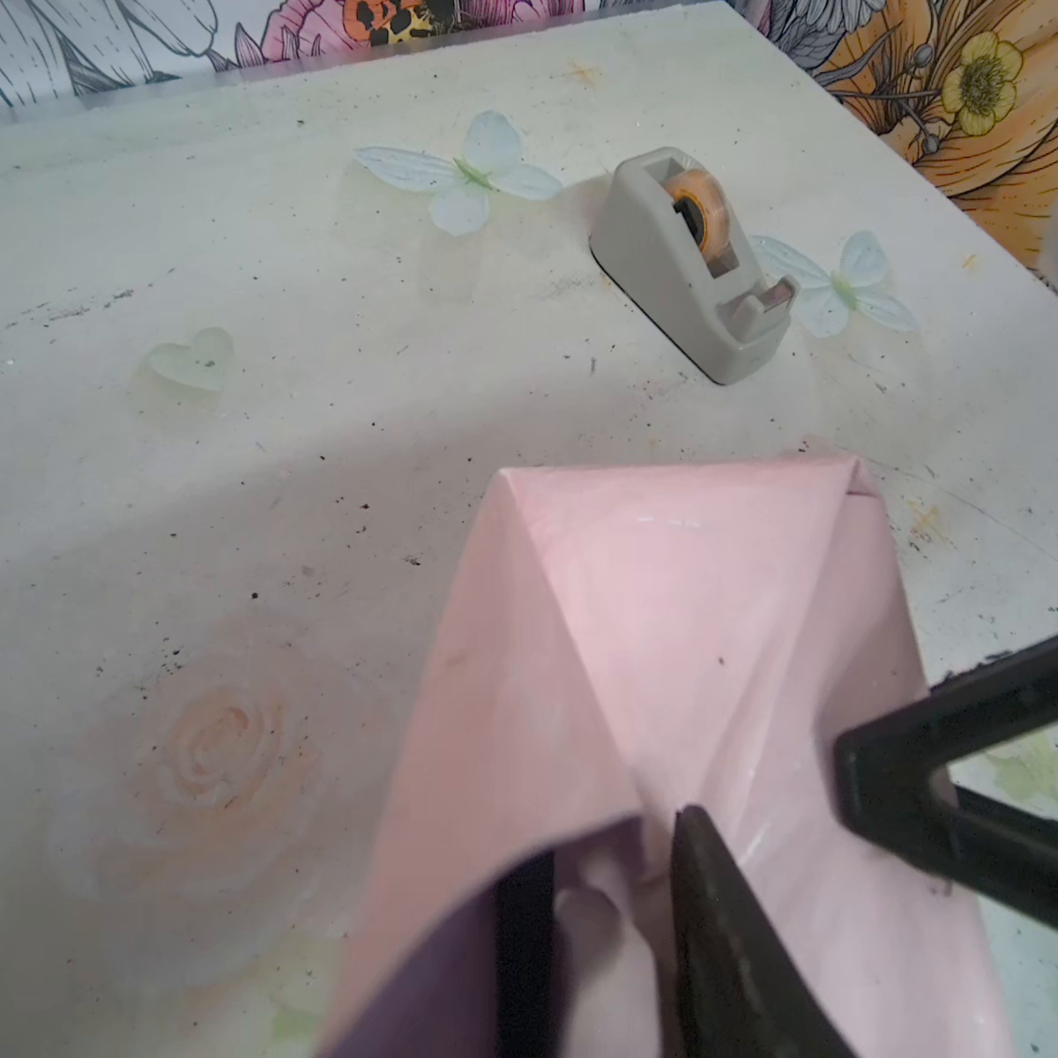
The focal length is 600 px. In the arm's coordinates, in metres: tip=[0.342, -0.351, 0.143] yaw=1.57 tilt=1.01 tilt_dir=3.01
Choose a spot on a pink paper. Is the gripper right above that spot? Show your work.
Pink paper: pixel (657, 711)
Going straight down, the gripper lands at: (507, 871)
Error right in the picture ≈ 0.013 m
Error up in the picture ≈ 0.020 m
Picture right, in the arm's axes = (cos(yaw), sin(yaw)) = (cos(1.57), sin(1.57)) = (0.001, 1.000)
Picture up, in the arm's axes = (-sin(yaw), cos(yaw)) = (-1.000, 0.001)
Move = error right * picture right + error up * picture up = 0.013 * (0.001, 1.000) + 0.020 * (-1.000, 0.001) = (-0.020, 0.013) m
New position = tip + move = (0.342, -0.351) + (-0.020, 0.013) = (0.322, -0.338) m
Length of the move = sqrt((-0.020)^2 + 0.013^2) = 0.024 m
Lined up (within 0.02 m)? 0.024 >= 0.02, so no
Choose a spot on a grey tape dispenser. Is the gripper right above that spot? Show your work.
Grey tape dispenser: pixel (669, 244)
Going straight down, the gripper lands at: (507, 871)
Error right in the picture ≈ 0.064 m
Error up in the picture ≈ 0.258 m
Picture right, in the arm's axes = (cos(yaw), sin(yaw)) = (cos(1.57), sin(1.57)) = (0.001, 1.000)
Picture up, in the arm's axes = (-sin(yaw), cos(yaw)) = (-1.000, 0.001)
Move = error right * picture right + error up * picture up = 0.064 * (0.001, 1.000) + 0.258 * (-1.000, 0.001) = (-0.258, 0.064) m
New position = tip + move = (0.342, -0.351) + (-0.258, 0.064) = (0.084, -0.287) m
Length of the move = sqrt((-0.258)^2 + 0.064^2) = 0.266 m
Lined up (within 0.02 m)? 0.266 >= 0.02, so no
